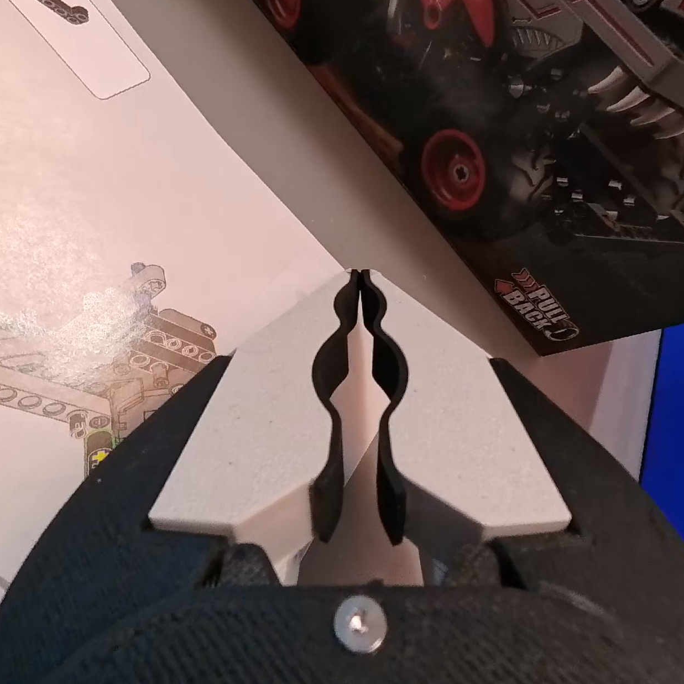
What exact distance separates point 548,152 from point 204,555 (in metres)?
0.157

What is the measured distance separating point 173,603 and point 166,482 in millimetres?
21

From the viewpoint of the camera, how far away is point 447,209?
0.619ft

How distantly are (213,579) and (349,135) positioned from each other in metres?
0.172

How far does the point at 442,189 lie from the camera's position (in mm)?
183

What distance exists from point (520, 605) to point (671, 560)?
0.025 m

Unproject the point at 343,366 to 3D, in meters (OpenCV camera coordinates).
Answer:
(0.001, 0.005, 0.112)

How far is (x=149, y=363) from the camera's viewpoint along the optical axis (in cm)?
12.3

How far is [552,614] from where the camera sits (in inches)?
2.03

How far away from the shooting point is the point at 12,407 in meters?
0.106

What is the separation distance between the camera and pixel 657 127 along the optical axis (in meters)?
0.127

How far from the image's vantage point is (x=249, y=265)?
0.145 metres

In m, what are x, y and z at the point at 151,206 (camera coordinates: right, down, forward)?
(-0.056, -0.041, 0.132)

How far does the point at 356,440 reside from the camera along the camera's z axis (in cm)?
15.2

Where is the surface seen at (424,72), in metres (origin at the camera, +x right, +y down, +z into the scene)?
(0.030, -0.098, 0.154)

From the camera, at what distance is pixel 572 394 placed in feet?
0.735
